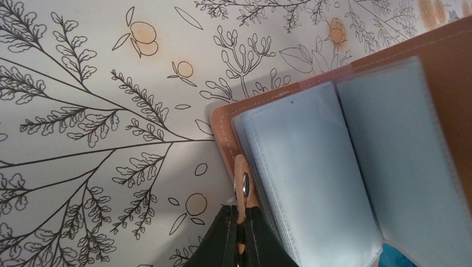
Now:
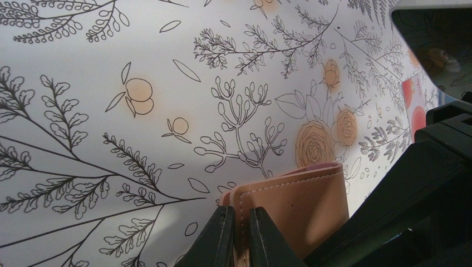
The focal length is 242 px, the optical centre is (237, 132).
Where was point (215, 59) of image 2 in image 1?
[216, 9]
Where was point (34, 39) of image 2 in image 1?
out of view
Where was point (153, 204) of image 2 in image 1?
[162, 141]
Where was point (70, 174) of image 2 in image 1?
[82, 104]
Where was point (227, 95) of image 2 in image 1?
[230, 44]
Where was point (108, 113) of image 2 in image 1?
[115, 51]
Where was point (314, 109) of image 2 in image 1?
[321, 65]
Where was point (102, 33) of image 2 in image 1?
out of view
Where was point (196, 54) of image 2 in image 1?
[197, 3]
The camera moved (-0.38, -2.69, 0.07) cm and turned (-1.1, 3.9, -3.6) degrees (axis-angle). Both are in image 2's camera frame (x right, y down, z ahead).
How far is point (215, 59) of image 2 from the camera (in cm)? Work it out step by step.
Match in image 1: (216, 9)
Lens distortion: small
Corrected for the turn = (216, 9) rotated by (1.1, -3.9, 3.6) degrees = (207, 1)
Parallax in y = 1 − 59 = -58 px
Pixels from centre = 1 − 132 = -131 px
Depth = (focal length × move down − pixels from centre × move ahead) ÷ parallax = (242 × (-2.69) − (-131) × 0.07) ÷ (-58) = (-650.98 − (-9.17)) ÷ (-58) = -641.81 ÷ (-58) = 11.1 cm
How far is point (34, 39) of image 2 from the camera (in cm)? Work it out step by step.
Match in image 1: out of view, so can't triangulate
Depth by eye ≈ 7.1 cm
